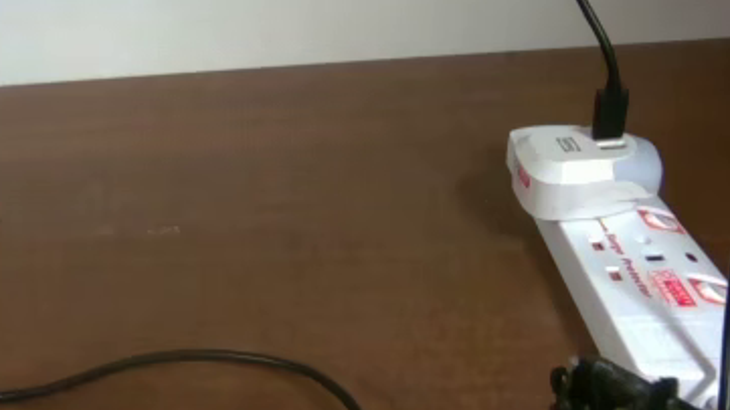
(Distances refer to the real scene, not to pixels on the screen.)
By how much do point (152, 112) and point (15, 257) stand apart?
0.20 meters

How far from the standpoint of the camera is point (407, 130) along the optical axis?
507 mm

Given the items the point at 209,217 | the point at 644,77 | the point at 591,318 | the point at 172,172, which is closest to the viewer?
the point at 591,318

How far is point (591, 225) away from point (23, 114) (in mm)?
459

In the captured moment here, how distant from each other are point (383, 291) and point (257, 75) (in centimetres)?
30.4

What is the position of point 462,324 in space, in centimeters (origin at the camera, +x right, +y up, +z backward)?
(4.6, -5.8, -34.3)

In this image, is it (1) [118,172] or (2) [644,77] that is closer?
(1) [118,172]

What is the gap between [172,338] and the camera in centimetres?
32.9

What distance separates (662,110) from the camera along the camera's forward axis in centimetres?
53.1

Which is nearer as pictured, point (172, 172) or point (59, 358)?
point (59, 358)

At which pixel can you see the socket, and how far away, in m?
[646, 277], 0.335 m

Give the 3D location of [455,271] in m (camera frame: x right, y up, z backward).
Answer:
(0.047, -0.035, -0.376)

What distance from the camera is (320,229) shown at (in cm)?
40.6

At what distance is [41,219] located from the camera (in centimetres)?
41.0

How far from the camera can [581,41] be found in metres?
0.63

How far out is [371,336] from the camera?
1.099 ft

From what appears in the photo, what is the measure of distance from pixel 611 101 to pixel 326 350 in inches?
7.72

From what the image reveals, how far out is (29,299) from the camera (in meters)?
0.35
